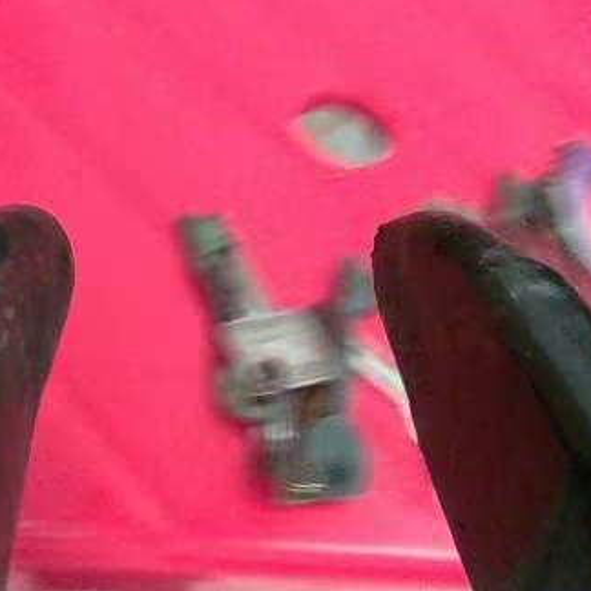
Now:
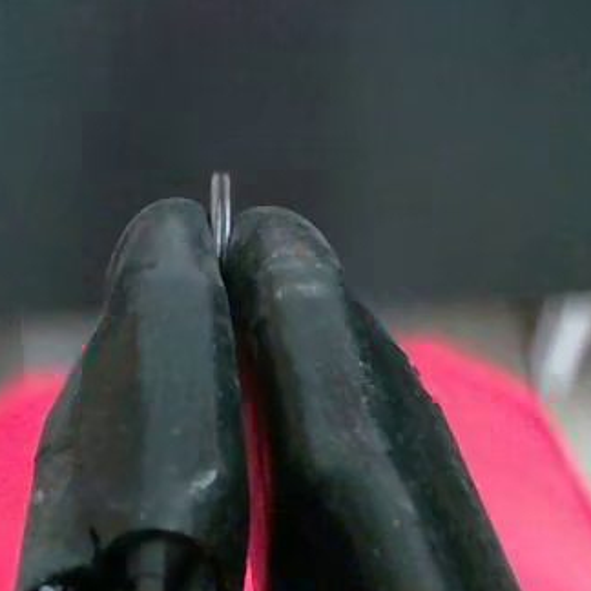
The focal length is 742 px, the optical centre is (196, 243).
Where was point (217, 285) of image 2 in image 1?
on the gripper
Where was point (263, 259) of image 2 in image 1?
on the gripper
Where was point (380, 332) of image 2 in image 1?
on the gripper
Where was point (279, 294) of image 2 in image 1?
on the gripper
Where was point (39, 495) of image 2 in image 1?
on the gripper
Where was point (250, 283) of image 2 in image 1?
on the gripper
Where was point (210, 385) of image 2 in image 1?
on the gripper
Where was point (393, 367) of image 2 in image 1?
on the gripper
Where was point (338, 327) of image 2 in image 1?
on the gripper
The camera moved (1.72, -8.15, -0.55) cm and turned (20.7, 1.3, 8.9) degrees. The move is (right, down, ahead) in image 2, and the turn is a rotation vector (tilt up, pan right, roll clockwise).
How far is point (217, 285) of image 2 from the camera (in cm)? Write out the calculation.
Same point in image 1: it moves with the camera, so can't triangulate
Depth: about 7.1 cm
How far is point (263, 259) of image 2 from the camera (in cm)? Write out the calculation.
Same point in image 1: it moves with the camera, so can't triangulate
Depth: about 7.7 cm
